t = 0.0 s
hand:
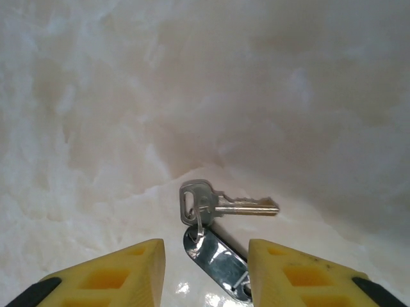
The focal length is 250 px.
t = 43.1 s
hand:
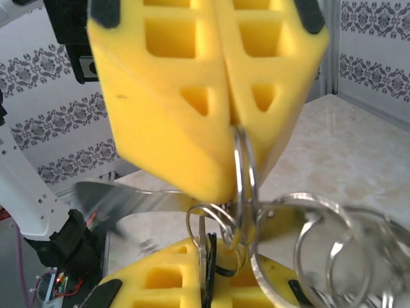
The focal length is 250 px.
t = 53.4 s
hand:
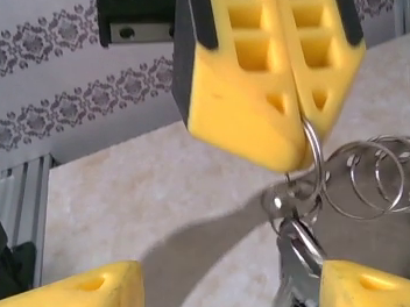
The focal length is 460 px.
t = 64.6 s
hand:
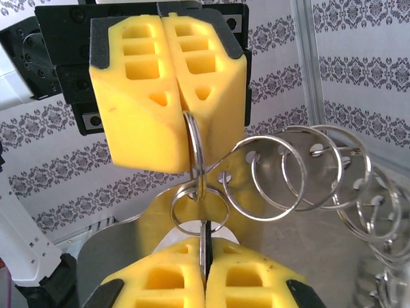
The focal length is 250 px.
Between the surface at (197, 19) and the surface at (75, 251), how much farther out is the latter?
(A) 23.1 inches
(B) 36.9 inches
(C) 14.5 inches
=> (A) 23.1 inches
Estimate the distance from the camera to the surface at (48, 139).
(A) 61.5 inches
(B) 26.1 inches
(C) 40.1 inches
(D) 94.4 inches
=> (B) 26.1 inches
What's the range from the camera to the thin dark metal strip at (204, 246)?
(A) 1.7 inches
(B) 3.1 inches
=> (B) 3.1 inches
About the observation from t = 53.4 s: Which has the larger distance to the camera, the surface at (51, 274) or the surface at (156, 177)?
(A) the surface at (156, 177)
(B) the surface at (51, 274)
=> (A) the surface at (156, 177)
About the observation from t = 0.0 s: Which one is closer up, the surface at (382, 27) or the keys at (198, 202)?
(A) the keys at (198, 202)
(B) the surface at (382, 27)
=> (B) the surface at (382, 27)
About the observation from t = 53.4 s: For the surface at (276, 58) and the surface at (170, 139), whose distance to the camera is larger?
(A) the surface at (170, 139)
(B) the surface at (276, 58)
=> (A) the surface at (170, 139)
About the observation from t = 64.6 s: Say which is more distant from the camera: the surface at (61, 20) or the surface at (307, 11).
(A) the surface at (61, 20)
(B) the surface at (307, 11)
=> (B) the surface at (307, 11)
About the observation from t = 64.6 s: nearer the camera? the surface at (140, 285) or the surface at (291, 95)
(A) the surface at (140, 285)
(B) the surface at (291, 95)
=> (A) the surface at (140, 285)
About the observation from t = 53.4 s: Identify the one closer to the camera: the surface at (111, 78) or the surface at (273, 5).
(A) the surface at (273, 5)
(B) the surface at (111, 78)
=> (A) the surface at (273, 5)
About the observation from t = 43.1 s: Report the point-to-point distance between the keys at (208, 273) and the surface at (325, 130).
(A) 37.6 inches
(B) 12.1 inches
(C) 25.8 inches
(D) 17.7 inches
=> (C) 25.8 inches
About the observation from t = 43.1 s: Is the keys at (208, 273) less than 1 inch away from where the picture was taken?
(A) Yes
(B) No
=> (B) No
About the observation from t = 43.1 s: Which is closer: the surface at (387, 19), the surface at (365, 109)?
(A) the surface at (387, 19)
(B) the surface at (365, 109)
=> (A) the surface at (387, 19)
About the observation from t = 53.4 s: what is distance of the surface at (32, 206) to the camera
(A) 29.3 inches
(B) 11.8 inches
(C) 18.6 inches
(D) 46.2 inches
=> (A) 29.3 inches
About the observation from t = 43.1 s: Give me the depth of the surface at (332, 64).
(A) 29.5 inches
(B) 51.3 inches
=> (A) 29.5 inches
